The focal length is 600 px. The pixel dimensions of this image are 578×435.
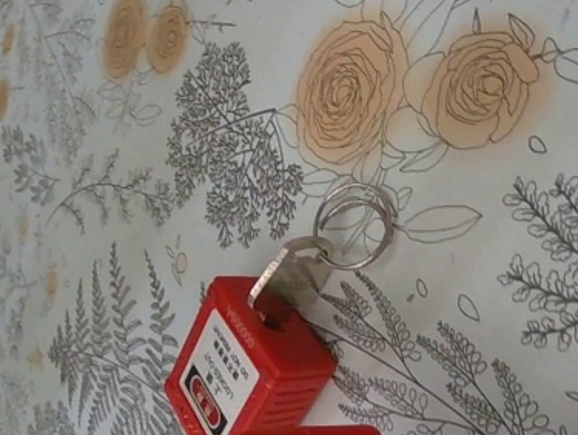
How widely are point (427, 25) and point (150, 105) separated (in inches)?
5.31

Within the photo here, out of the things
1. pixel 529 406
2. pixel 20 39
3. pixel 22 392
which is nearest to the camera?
pixel 529 406

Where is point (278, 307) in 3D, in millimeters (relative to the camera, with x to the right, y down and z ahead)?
(-3, 25, 165)

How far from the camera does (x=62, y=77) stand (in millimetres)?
328

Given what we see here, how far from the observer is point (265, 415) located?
5.92 inches

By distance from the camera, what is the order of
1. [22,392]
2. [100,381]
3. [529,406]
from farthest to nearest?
[22,392] > [100,381] > [529,406]

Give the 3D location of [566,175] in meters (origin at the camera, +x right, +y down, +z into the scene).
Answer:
(0.055, -0.008, 0.118)

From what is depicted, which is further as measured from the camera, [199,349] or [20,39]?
[20,39]

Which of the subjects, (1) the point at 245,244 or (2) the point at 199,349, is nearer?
(2) the point at 199,349

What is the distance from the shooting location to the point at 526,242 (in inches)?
4.83

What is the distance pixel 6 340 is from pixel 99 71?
0.581 ft

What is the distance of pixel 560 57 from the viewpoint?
12.3 centimetres

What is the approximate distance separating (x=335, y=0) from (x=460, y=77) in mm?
52

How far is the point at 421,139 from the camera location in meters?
0.15

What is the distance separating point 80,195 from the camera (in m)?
0.29

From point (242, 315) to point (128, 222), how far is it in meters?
0.11

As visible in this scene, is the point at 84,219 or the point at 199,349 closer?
the point at 199,349

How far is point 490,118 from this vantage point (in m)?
0.13

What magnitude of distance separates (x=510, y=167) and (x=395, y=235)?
0.108ft

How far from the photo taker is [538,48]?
0.415 ft

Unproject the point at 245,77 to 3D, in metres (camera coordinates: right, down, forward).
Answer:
(-0.014, -0.045, 0.203)

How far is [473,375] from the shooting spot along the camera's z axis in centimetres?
12.7

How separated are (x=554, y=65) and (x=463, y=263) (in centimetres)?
4.4
